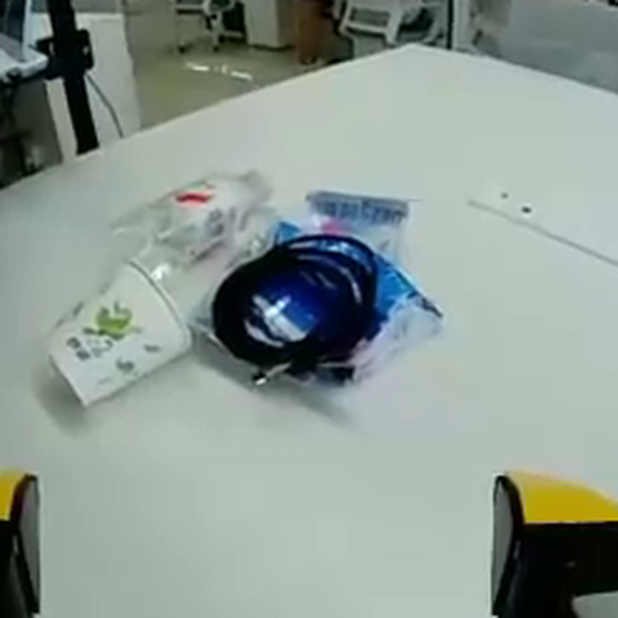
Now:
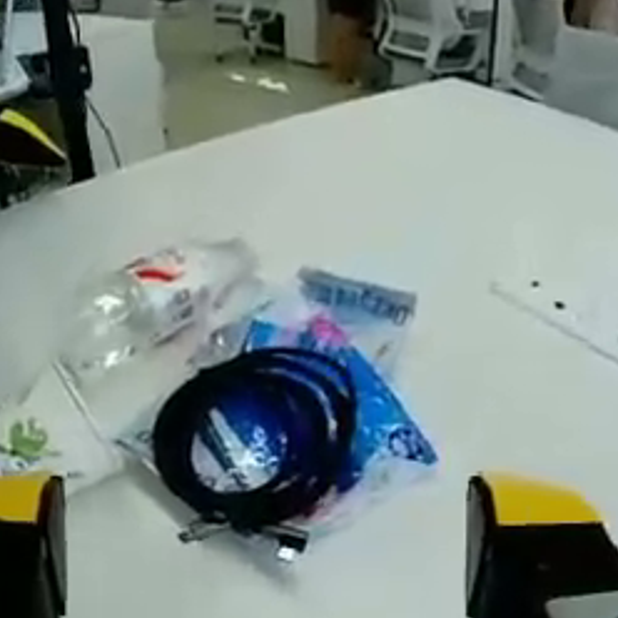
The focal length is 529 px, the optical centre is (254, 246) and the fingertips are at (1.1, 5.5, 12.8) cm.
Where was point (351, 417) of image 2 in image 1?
[372, 285]
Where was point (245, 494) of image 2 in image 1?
[298, 343]
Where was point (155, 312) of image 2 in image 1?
[195, 229]
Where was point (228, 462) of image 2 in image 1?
[278, 325]
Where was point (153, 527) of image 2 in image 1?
[216, 388]
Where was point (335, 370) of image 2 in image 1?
[357, 249]
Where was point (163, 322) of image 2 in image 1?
[200, 239]
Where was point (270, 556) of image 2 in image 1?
[322, 392]
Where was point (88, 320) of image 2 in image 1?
[140, 237]
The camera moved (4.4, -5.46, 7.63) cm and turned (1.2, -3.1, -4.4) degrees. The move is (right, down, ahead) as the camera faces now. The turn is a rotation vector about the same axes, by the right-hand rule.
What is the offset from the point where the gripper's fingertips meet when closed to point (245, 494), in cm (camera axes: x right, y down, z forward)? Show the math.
Same point in image 1: (298, 343)
Lens distortion: too large to triangulate
Depth ~ 24.1 cm
Right of the camera ~ -0.5 cm
Down from the camera ~ 12.3 cm
Offset = (right, down, depth) - fingertips = (-0.5, 12.3, 24.1) - (1.1, 5.5, 12.8) = (-1.6, 6.8, 11.3) cm
Between the fingers? no
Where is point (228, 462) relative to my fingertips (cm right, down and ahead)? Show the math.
Same point in image 1: (278, 325)
Lens distortion: too large to triangulate
Depth ~ 27.5 cm
Right of the camera ~ -1.5 cm
Down from the camera ~ 12.0 cm
Offset = (right, down, depth) - fingertips = (-1.5, 12.0, 27.5) - (1.1, 5.5, 12.8) = (-2.6, 6.5, 14.7) cm
Between the fingers? no
